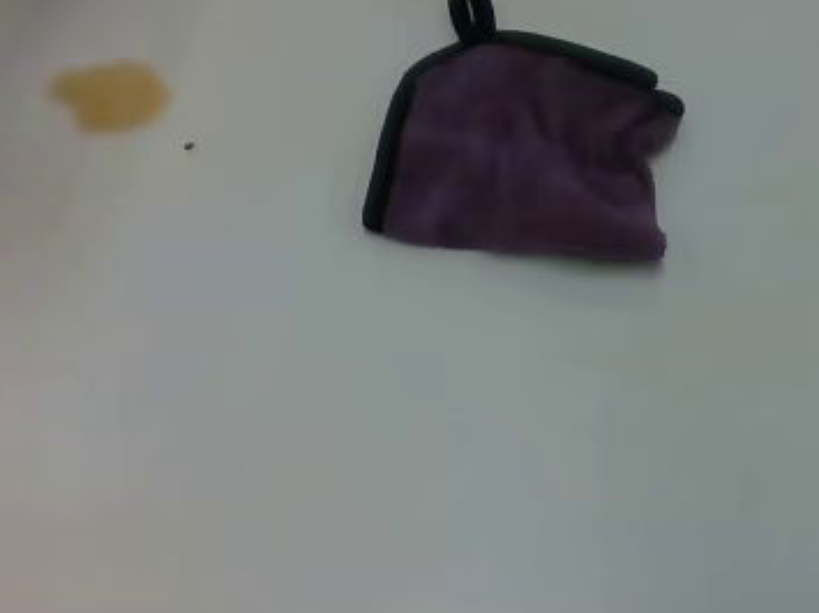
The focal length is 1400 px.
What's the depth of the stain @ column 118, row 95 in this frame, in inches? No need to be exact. Depth: 23 inches.
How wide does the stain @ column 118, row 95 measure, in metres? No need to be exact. Around 0.04 metres, I'd say.
